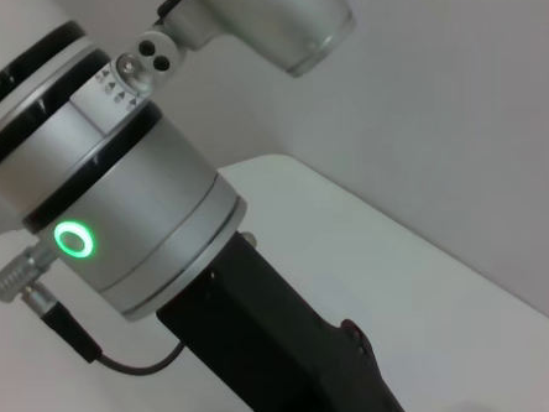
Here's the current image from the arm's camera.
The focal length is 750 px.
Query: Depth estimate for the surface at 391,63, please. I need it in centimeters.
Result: Approx. 59.4 centimeters.
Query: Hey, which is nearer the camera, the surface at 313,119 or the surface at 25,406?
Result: The surface at 25,406.
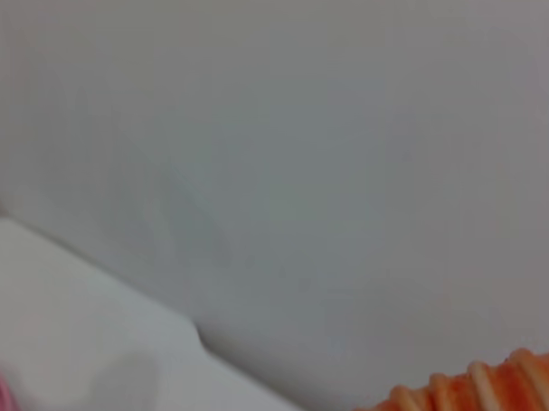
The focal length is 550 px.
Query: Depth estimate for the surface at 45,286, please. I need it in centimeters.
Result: Approx. 63.4 centimeters.
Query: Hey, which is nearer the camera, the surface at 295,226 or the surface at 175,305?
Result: The surface at 295,226.
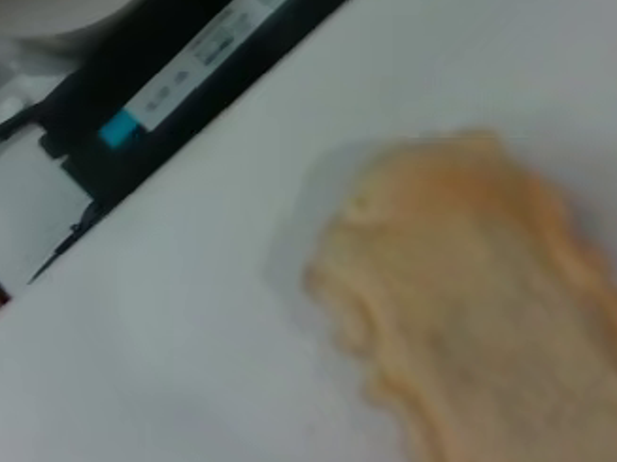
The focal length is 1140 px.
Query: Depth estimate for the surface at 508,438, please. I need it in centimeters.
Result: Approx. 23.6 centimeters.
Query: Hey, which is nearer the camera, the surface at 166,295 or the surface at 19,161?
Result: The surface at 166,295.
